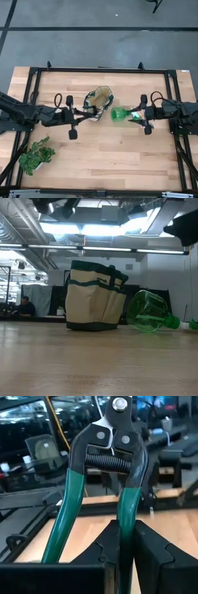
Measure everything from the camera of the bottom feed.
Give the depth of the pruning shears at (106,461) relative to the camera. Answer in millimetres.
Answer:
105 mm
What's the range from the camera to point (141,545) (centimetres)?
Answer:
7.8 cm
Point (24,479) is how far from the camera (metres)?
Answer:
3.739 m
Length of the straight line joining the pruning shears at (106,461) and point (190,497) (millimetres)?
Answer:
612 mm
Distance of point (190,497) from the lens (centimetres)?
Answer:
62.1 cm
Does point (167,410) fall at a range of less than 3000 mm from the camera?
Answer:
yes
